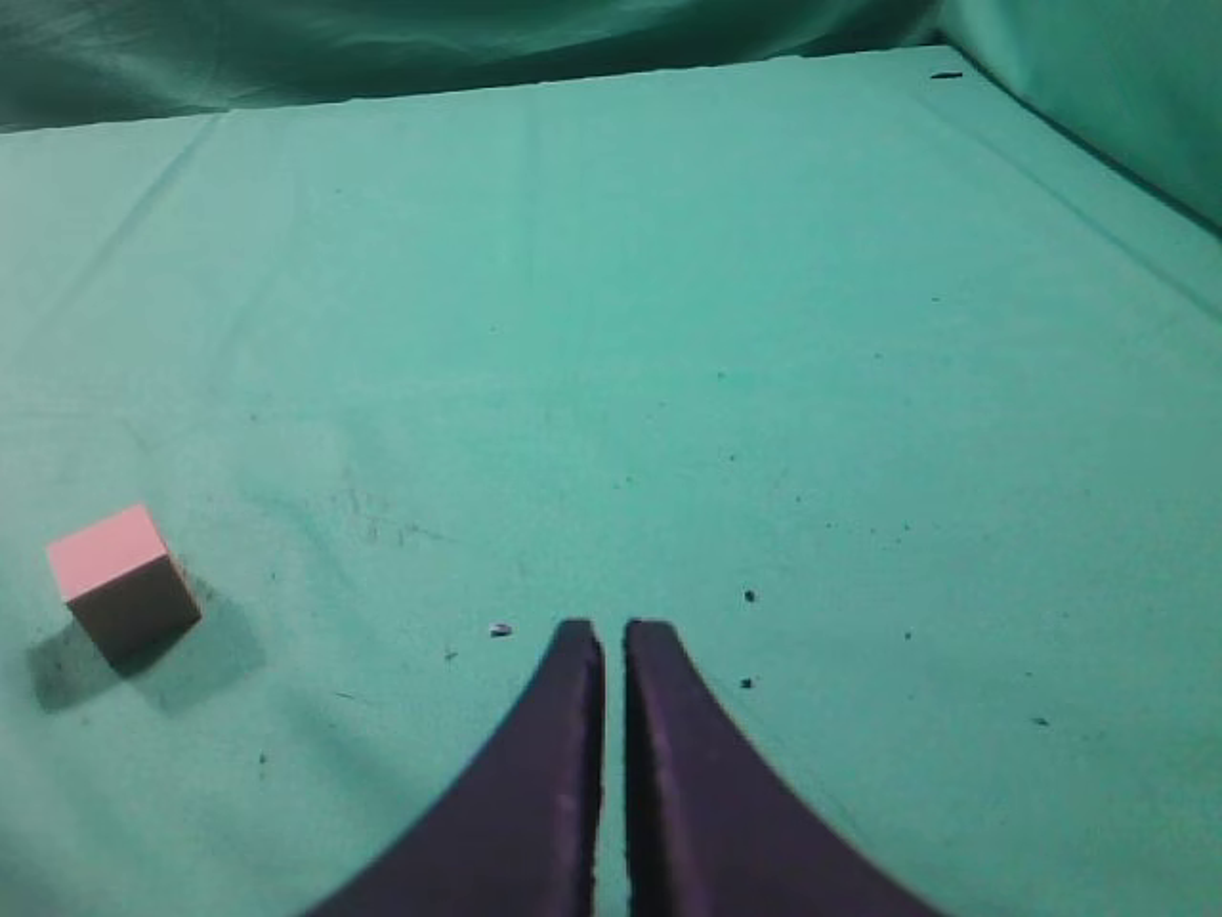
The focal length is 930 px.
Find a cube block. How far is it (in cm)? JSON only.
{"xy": [121, 581], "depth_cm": 28.3}
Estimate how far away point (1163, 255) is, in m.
0.413
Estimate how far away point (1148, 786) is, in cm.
22.9
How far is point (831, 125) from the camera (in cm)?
56.2
